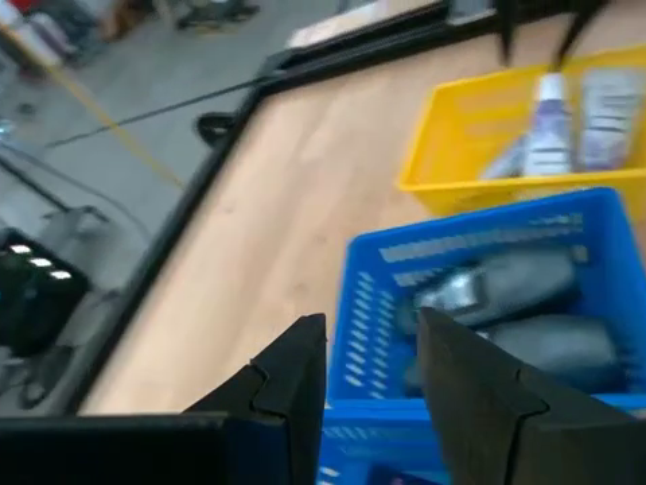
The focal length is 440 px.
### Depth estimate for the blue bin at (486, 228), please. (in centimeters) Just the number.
25.3

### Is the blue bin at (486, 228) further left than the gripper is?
no

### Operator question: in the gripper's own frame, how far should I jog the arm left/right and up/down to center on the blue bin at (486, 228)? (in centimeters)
8.2 to the right / 2.1 down

